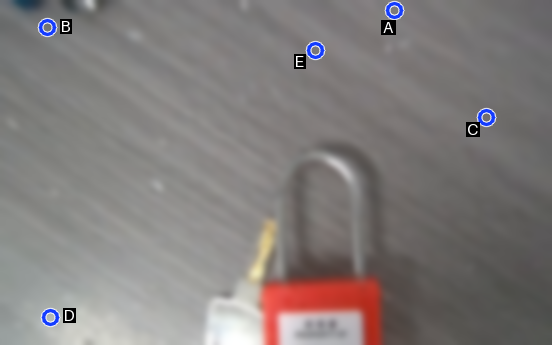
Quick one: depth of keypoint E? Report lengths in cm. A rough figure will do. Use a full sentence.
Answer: The camera depth at keypoint E is 16 cm.
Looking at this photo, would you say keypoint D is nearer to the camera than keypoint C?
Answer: no
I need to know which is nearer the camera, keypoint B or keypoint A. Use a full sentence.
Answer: Weighing keypoint B against keypoint A for camera distance, the nearer is keypoint A.
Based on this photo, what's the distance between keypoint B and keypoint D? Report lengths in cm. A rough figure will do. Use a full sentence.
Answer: The segment joining keypoint B and keypoint D has a length of 10 cm.
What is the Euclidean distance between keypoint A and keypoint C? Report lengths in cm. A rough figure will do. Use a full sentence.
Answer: The distance separating keypoint A and keypoint C is roughly 5 cm.
